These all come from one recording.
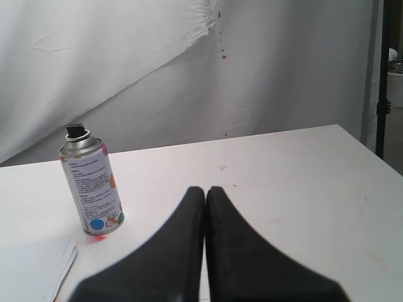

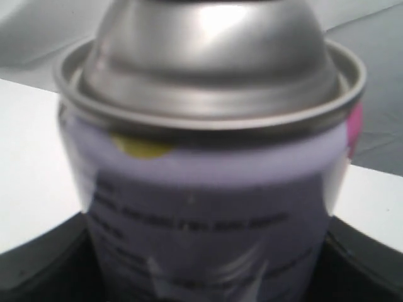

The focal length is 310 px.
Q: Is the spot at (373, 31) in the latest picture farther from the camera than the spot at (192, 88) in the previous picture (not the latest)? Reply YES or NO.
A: NO.
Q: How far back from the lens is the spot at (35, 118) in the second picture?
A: 0.502 metres.
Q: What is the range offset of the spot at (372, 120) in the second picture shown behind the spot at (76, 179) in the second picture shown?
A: 0.235 metres.
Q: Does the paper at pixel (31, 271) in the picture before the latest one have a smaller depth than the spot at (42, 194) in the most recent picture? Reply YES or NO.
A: NO.
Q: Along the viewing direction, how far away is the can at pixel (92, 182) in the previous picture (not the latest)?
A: 0.416 metres.
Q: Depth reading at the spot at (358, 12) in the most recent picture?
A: 0.497 metres.
